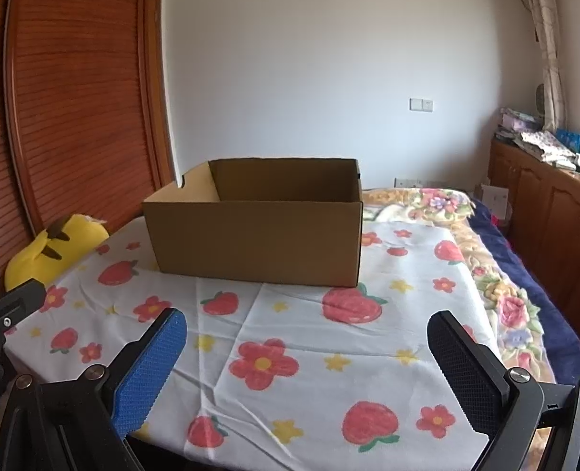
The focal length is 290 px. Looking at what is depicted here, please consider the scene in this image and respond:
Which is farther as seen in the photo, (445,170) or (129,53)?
(445,170)

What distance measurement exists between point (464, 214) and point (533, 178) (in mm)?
673

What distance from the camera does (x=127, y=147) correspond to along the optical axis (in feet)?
3.478

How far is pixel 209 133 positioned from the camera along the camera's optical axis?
216.9 centimetres

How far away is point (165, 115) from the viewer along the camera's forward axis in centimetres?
208.5

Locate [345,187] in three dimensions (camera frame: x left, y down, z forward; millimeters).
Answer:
(-106, -91, 549)

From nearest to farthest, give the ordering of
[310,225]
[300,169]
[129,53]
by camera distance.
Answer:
1. [310,225]
2. [300,169]
3. [129,53]

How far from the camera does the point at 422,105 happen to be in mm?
1753

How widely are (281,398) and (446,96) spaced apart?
6.971 ft

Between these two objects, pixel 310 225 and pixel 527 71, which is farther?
pixel 527 71

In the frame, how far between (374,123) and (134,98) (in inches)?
60.87

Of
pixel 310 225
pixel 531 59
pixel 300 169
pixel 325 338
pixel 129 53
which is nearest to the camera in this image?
pixel 325 338

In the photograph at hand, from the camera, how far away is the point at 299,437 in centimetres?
20.2

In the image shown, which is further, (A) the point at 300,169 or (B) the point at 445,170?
(B) the point at 445,170

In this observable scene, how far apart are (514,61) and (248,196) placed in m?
2.227

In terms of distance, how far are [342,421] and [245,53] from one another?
221.0cm

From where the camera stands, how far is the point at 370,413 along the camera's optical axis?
217mm

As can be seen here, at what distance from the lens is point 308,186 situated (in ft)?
1.847

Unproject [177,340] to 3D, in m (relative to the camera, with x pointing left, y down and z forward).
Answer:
(0.043, 0.040, 0.100)

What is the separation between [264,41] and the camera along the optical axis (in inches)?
68.89

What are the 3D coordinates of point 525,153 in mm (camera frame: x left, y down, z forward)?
(-1406, -486, 1285)

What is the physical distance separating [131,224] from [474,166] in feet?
7.230

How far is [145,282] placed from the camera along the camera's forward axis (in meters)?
0.413
